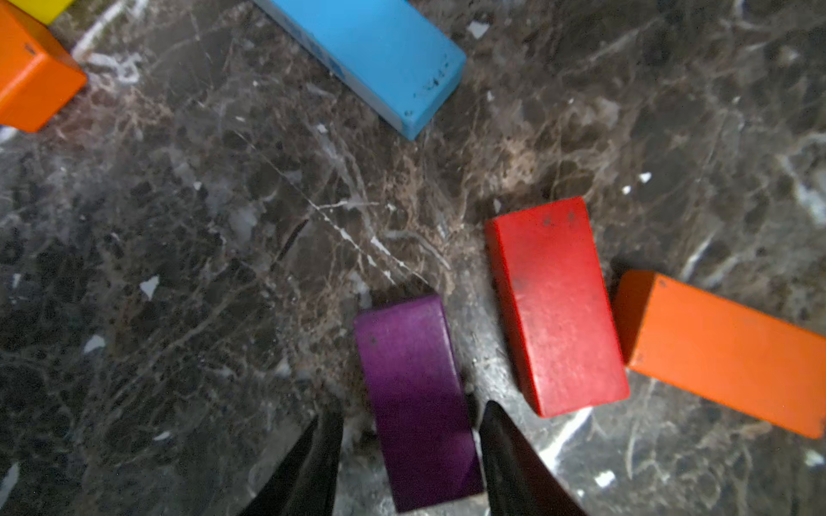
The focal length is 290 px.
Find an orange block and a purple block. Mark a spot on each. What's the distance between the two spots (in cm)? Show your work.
Orange block: at (728, 352), depth ≈ 8.9 cm
Purple block: at (416, 403), depth ≈ 8.8 cm
Offset across the image ≈ 9.7 cm
Depth offset = 8.9 - 8.8 = 0.1 cm
Distance = sqrt(offset across the image^2 + depth offset^2) = sqrt(9.7^2 + 0.1^2) = 9.7 cm
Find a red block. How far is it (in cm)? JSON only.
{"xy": [554, 304], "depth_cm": 8.9}
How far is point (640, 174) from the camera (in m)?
0.105
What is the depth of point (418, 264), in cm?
10.5
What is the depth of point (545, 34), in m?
0.106
